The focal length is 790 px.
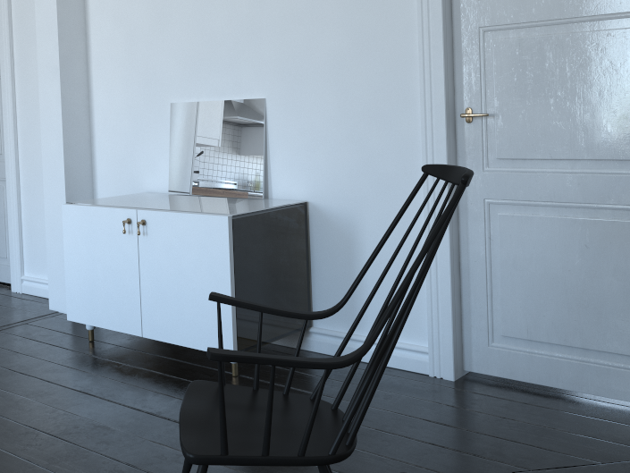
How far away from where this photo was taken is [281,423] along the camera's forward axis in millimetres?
2143

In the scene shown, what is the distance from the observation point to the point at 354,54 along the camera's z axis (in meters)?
3.53

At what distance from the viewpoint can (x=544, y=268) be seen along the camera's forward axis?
3.20m

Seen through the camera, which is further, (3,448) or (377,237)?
(377,237)

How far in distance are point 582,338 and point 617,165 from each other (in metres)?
0.69

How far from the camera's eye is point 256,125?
12.9 feet

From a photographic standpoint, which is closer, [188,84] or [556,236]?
[556,236]

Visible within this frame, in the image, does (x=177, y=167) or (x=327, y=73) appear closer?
(x=327, y=73)

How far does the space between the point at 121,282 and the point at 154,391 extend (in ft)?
2.15

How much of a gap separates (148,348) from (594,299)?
2.19m

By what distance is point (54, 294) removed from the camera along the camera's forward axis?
16.0 ft

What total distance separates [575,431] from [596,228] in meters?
0.75

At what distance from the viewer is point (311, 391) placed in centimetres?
340

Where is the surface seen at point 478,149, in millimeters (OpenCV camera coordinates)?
(688, -363, 3288)

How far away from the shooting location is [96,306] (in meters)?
4.05

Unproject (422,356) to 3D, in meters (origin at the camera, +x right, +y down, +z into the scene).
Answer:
(0.47, 0.52, 3.55)

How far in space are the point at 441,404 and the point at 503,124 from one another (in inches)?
45.0

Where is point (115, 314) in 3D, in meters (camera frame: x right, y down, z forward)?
(-0.98, 0.38, 3.95)

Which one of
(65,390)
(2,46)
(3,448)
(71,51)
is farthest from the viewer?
(2,46)

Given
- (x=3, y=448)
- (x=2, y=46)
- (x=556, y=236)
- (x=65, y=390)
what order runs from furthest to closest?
(x=2, y=46)
(x=65, y=390)
(x=556, y=236)
(x=3, y=448)

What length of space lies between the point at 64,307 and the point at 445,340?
250 centimetres

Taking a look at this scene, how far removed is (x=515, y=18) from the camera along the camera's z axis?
3094 millimetres

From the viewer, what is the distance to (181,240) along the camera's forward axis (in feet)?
11.8
